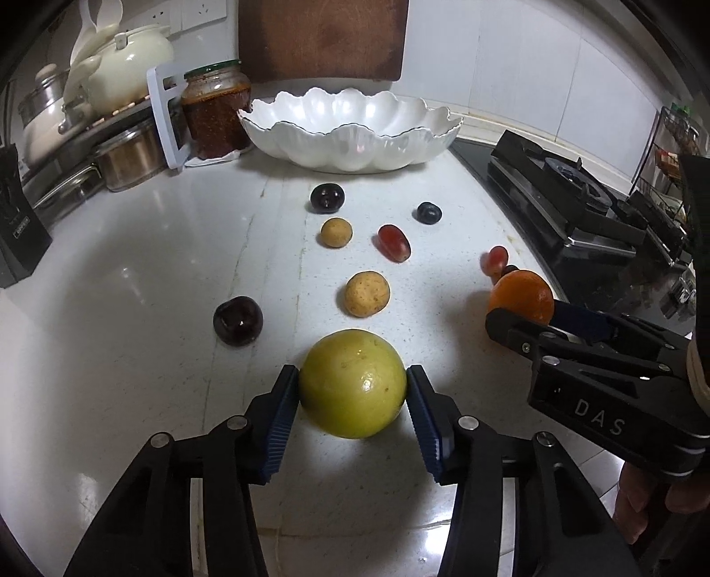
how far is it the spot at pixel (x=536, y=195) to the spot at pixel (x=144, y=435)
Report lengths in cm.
42.1 centimetres.
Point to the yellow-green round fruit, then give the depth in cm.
(x=352, y=384), 9.4 centimetres
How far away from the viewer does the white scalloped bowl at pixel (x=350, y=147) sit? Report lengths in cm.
21.4 centimetres.
